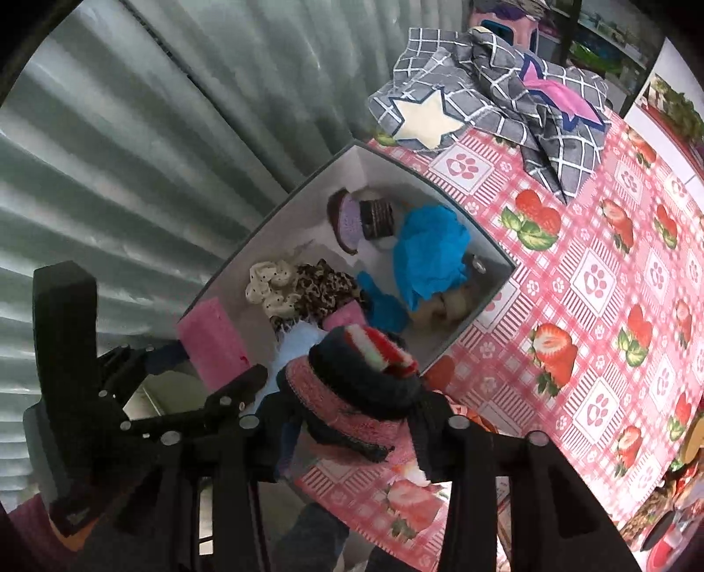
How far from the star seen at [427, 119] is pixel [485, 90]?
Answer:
~10.6 cm
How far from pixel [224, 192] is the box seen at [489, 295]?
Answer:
~70.6 cm
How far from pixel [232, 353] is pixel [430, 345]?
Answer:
~19.8 cm
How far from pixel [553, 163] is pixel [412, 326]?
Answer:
~29.4 cm
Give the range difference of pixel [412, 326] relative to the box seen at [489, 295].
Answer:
Around 8.5 cm deeper.
